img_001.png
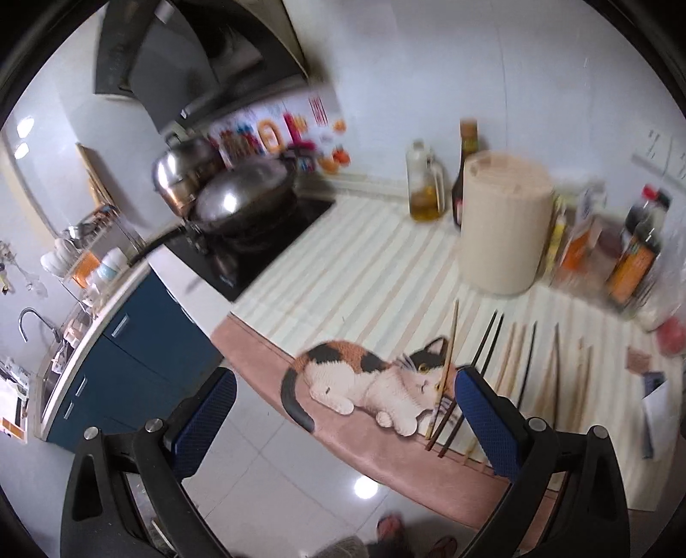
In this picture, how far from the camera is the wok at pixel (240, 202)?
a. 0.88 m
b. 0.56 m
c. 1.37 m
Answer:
b
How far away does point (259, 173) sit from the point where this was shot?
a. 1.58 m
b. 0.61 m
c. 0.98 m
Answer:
b
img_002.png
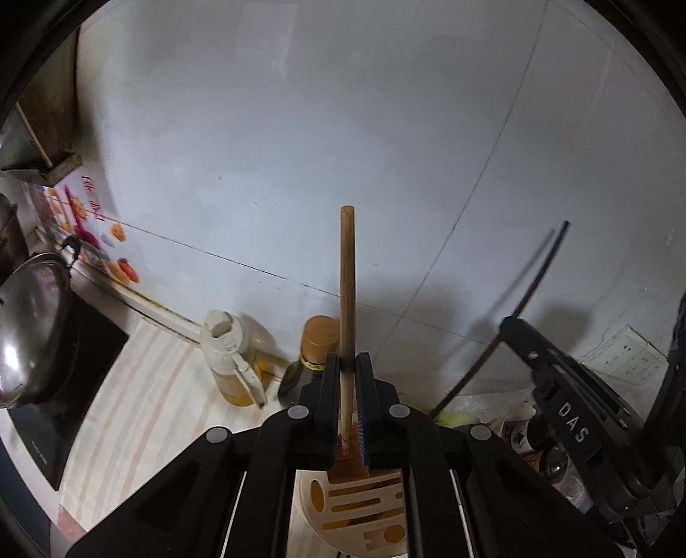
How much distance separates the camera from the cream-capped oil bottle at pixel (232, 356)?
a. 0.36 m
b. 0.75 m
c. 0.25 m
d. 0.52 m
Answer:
c
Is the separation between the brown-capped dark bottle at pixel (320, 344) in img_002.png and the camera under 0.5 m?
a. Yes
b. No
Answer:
a
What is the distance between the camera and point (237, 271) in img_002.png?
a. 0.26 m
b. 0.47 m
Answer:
a
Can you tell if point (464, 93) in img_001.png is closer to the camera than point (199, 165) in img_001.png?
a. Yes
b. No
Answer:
a
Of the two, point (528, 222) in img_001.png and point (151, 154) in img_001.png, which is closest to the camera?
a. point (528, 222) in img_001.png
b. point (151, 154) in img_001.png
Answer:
a
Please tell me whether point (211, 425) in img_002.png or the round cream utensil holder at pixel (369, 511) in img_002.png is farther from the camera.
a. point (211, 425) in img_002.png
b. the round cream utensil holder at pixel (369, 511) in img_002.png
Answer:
a
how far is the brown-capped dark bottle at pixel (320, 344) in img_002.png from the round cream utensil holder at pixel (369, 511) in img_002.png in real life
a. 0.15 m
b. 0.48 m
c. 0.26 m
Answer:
a
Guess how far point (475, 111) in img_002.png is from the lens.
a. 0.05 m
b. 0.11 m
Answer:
b
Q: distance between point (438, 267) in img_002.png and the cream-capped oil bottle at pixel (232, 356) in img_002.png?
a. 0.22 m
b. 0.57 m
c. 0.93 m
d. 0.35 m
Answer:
a
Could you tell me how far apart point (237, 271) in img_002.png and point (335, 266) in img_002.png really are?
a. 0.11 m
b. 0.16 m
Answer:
a
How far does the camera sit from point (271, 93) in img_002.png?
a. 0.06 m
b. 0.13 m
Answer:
b
